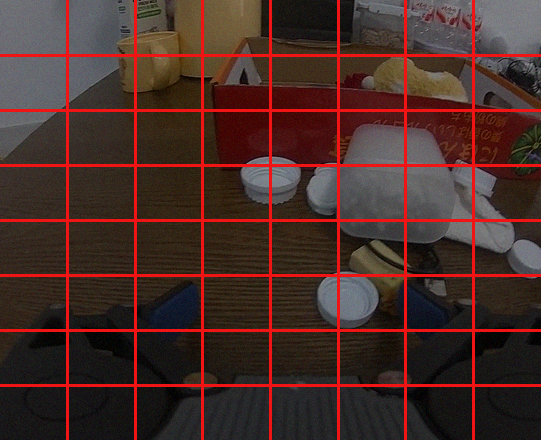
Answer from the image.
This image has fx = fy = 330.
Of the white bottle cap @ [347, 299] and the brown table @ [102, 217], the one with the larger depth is the brown table.
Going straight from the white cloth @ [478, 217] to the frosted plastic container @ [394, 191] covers 0.091 metres.
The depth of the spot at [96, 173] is 0.263 metres.
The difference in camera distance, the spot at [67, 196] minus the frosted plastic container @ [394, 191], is 0.077 metres.
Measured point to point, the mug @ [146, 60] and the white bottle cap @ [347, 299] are 0.409 metres apart.
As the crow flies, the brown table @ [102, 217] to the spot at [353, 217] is 0.172 metres.
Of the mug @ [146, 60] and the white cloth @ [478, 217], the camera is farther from the mug.
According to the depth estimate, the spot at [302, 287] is 0.173 metres from the camera.
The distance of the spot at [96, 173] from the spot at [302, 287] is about 0.209 metres.
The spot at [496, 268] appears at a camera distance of 0.175 metres.
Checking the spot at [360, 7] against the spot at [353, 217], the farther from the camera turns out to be the spot at [360, 7].
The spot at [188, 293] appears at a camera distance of 0.130 metres.
